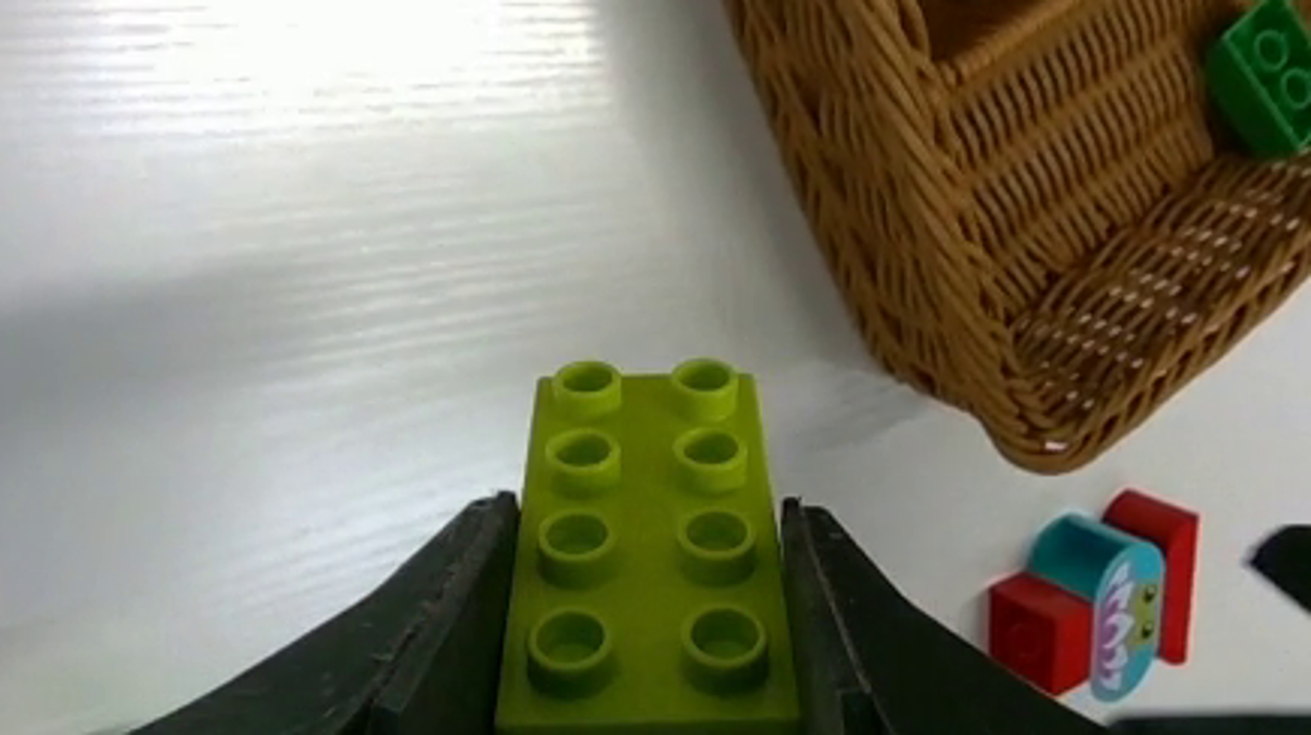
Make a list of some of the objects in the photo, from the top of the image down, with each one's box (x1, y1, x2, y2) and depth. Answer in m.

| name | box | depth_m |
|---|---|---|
| red toy block | [1103, 491, 1199, 666] | 0.431 |
| teal toy block | [1025, 515, 1166, 702] | 0.414 |
| red toy block | [989, 572, 1094, 696] | 0.409 |

